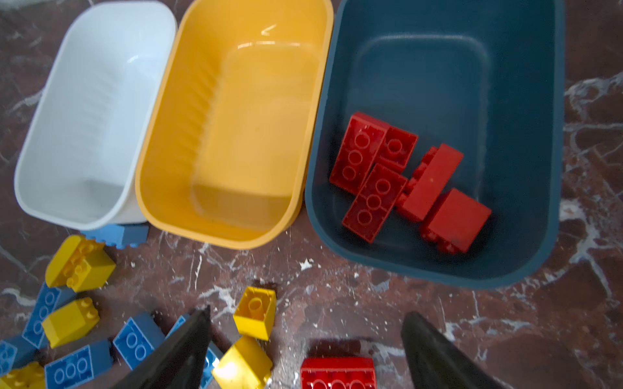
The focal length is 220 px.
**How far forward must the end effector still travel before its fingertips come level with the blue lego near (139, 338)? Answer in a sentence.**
In the pointing direction, the distance still to close between the jaws and the blue lego near (139, 338) is 8.5 centimetres.

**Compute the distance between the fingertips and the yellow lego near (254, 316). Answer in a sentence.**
The yellow lego near (254, 316) is located 12.9 centimetres from the end effector's fingertips.

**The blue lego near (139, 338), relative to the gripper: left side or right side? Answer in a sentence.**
The lateral correction needed for the blue lego near (139, 338) is to the left.

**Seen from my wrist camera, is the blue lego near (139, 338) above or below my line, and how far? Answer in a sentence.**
The TCP, moving up or down in the tool frame to center on the blue lego near (139, 338), needs to go 14.4 centimetres down.

